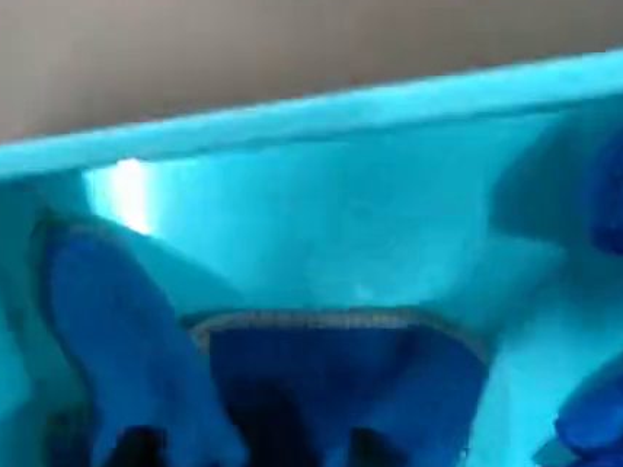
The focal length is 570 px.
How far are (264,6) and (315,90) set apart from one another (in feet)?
0.086

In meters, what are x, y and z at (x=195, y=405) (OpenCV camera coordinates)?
(-0.030, 0.044, 0.142)

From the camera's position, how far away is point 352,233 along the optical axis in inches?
6.79

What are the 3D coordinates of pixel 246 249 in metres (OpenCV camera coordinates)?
(-0.021, 0.005, 0.179)

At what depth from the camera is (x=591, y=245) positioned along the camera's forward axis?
162 millimetres

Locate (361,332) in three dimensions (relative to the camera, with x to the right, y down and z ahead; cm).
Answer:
(1.6, 3.1, 17.7)

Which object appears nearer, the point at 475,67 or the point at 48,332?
the point at 475,67

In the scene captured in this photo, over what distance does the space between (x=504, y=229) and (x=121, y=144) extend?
0.123 meters

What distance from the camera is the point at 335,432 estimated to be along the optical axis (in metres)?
0.169

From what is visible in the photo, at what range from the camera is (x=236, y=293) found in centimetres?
18.4

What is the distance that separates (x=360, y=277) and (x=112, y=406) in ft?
0.272

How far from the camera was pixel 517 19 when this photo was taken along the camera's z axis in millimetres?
150

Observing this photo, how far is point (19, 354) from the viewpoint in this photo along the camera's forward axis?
0.553 feet

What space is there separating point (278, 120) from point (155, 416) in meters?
0.106

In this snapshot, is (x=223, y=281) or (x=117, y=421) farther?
(x=223, y=281)

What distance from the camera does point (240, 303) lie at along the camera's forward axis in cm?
18.5

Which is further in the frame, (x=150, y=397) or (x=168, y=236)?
(x=168, y=236)

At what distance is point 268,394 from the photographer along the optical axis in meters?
0.178

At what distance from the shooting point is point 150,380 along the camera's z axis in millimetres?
151

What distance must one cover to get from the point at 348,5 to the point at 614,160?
0.080 m

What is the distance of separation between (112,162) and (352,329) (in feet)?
0.384
